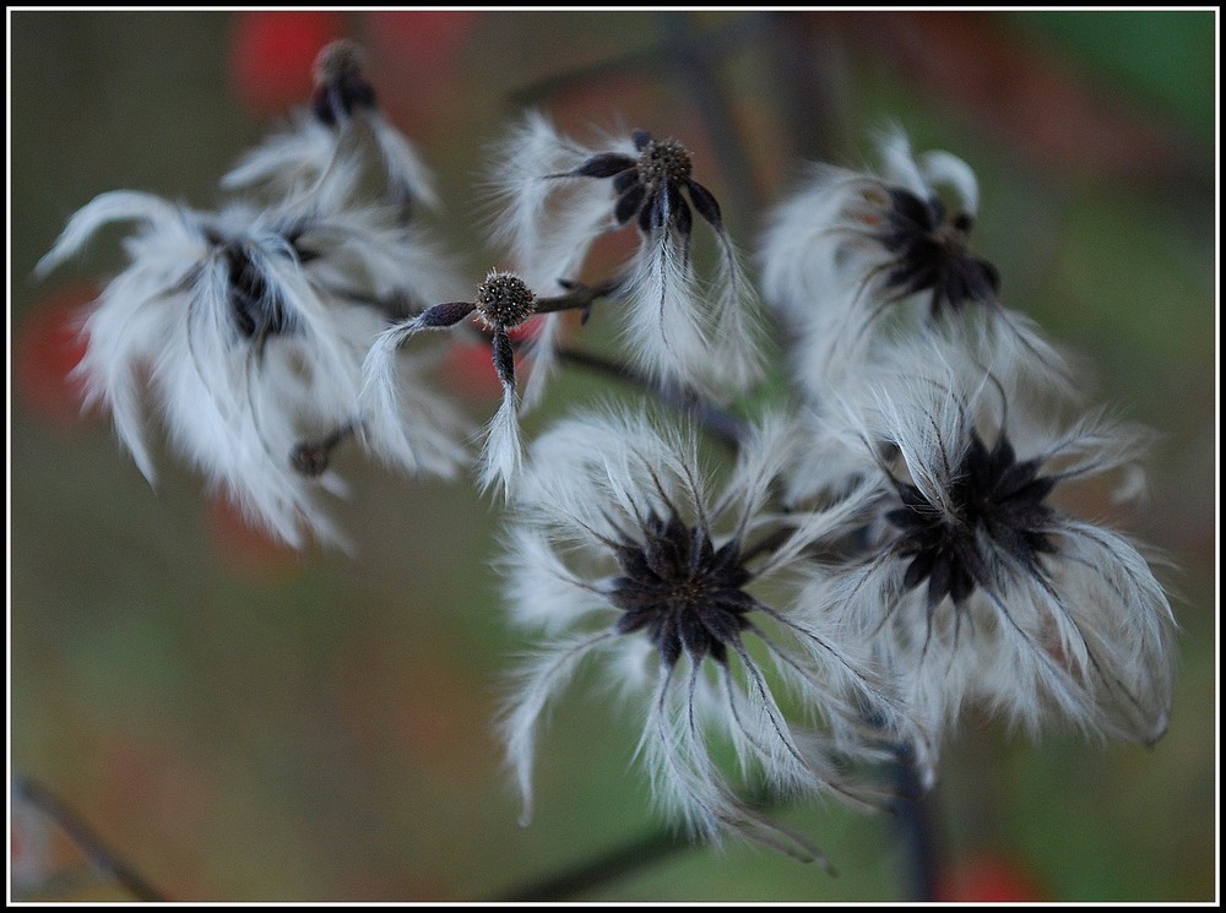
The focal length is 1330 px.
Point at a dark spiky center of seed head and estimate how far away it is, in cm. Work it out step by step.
Pixel: (972, 517)
Edges: (902, 581), (1040, 467)
Span in pixels = sqrt((1040 - 902)**2 + (581 - 467)**2) = 179 px
True span ~ 1.5 cm
Depth = focal length * true span / span in pixels = 1330 * 1.5 / 179 = 11.1 cm
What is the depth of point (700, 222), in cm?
11.3
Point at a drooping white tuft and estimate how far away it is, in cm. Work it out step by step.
Pixel: (696, 690)
Edges: (549, 429), (818, 856)
Span in pixels = sqrt((818 - 549)**2 + (856 - 429)**2) = 505 px
True span ~ 4.3 cm
Depth = focal length * true span / span in pixels = 1330 * 4.3 / 505 = 11.3 cm
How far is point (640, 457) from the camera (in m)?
0.11
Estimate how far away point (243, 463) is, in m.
0.12
